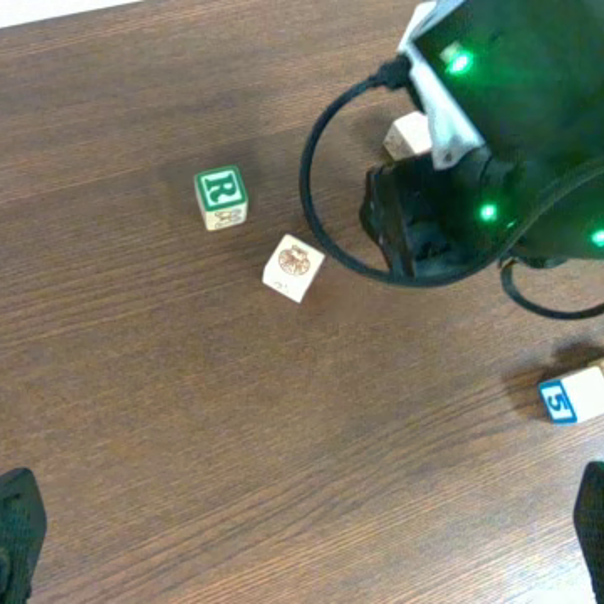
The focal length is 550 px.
Estimate how far the green-bordered cube at pixel (x=220, y=187) sits to the left or right of the gripper tips. Use cm. Leave out the unit. Use signs: + is left.

+6.3

Right or left: which way to slide the gripper toward the blue-topped pale cube at pixel (x=577, y=396)?

right

Looking down the gripper's axis, how far ahead of the tips is the blue-topped pale cube at pixel (x=577, y=396), in cm? Leave out the unit.

22.4

Compute the depth of the green-bordered cube at pixel (x=220, y=187) in camera coordinates. Use cm. Leave out the unit.

36.6

